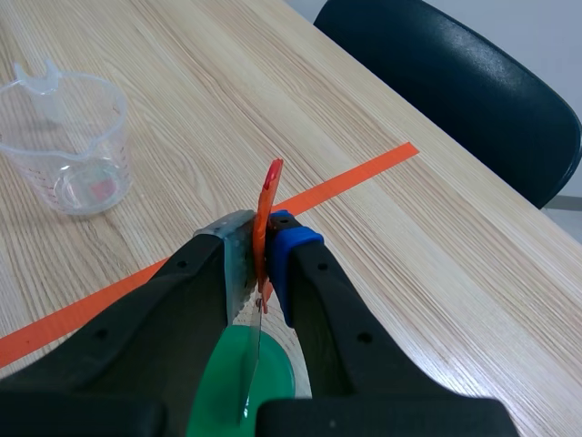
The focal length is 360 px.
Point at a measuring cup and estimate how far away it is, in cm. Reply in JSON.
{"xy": [64, 117], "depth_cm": 29.8}
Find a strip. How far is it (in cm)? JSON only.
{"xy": [55, 325], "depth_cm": 25.1}
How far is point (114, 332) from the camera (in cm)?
6.3
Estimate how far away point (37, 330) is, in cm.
24.7
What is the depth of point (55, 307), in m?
0.26
